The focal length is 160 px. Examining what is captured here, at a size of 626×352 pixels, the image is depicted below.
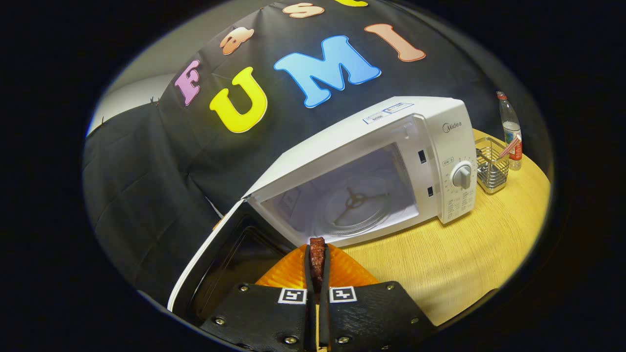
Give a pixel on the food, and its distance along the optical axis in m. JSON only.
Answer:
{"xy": [317, 258], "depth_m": 0.111}

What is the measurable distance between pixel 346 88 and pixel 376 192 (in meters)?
0.449

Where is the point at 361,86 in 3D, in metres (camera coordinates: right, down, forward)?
(0.178, -0.390, 0.497)

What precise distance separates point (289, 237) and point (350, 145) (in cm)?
24.4

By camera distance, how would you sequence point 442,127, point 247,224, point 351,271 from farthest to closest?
1. point 247,224
2. point 442,127
3. point 351,271

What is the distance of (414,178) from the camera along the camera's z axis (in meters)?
0.199

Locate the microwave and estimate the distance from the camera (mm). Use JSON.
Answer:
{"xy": [342, 146], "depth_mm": 184}

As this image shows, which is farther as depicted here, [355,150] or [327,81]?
[327,81]

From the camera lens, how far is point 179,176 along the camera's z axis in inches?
27.62

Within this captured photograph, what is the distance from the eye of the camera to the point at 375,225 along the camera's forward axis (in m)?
0.283

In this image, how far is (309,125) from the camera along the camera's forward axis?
2.009ft

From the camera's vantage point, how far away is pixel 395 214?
272 mm

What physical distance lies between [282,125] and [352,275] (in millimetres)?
645

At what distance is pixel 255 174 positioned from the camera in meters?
0.739

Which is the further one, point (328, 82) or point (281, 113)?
point (281, 113)

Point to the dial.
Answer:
(462, 176)

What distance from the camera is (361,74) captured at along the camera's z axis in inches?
18.47

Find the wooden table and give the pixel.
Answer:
(456,264)

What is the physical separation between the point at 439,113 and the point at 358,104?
47.4cm

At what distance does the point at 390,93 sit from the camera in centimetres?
48.4

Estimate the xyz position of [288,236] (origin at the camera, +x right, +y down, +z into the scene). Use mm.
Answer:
(-52, 143, 307)
